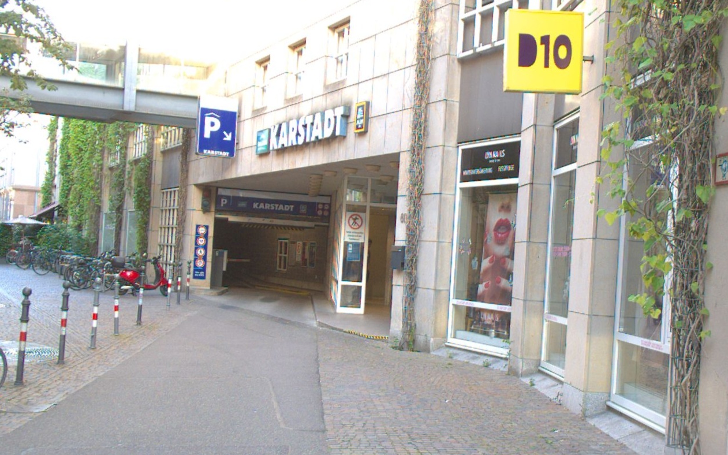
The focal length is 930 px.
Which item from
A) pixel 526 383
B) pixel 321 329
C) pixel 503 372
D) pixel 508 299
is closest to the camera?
pixel 526 383

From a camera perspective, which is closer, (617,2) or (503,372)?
(617,2)

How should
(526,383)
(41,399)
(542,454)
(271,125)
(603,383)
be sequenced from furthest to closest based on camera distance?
1. (271,125)
2. (526,383)
3. (41,399)
4. (603,383)
5. (542,454)

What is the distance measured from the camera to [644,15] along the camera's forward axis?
22.4ft

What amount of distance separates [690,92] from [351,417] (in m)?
4.29

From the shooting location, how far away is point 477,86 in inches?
583

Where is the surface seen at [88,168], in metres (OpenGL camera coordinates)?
(-12.65, 2.57, -43.59)

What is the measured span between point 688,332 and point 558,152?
5.99 m

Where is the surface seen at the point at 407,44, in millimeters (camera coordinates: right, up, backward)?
(779, 3071, -16509)

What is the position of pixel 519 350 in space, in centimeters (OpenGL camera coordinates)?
(209, -158, -1240)

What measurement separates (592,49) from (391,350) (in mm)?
6770

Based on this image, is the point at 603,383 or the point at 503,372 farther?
the point at 503,372

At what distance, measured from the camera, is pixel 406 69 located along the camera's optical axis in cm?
1646

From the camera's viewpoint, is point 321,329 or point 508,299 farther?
point 321,329

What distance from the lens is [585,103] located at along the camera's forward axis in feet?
32.6

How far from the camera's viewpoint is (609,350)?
9.35m

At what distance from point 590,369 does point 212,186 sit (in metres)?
21.4

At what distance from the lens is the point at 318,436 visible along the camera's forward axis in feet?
25.6

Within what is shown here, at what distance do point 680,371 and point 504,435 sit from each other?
6.58ft

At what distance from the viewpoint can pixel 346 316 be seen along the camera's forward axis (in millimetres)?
20626

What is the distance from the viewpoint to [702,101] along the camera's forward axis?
21.8 feet

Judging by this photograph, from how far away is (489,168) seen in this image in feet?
47.0

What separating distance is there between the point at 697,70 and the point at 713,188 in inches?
31.2
